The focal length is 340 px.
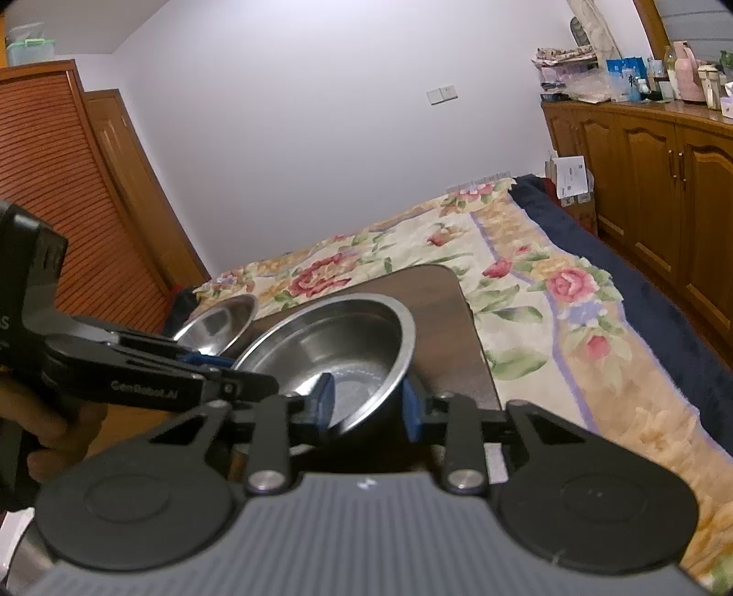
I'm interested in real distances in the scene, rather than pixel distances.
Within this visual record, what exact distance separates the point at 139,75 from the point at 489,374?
8.703 feet

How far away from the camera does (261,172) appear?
6.194ft

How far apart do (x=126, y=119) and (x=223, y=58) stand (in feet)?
2.611

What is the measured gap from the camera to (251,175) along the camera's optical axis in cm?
190.1

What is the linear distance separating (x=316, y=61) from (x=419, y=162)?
2.774 ft

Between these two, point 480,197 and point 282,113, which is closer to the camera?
point 480,197

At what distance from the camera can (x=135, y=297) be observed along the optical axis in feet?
3.555

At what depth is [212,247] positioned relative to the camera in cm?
217.6

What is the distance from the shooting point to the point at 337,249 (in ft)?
4.105

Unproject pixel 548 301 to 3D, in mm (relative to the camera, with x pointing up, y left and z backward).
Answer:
(5, -335, -582)

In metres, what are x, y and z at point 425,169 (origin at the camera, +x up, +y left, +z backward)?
(0.760, -0.309, -1.817)

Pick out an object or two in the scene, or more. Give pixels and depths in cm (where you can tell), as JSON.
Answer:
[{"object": "small bowl", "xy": [220, 328], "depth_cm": 32.8}, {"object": "wardrobe", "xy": [68, 193]}]

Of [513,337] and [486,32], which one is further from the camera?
[486,32]

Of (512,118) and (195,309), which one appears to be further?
(512,118)

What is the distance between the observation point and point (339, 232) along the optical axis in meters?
2.056

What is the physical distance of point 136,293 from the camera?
1.096m

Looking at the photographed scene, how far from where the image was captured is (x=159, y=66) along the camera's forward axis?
149.6 cm

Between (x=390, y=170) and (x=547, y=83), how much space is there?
3.452 feet
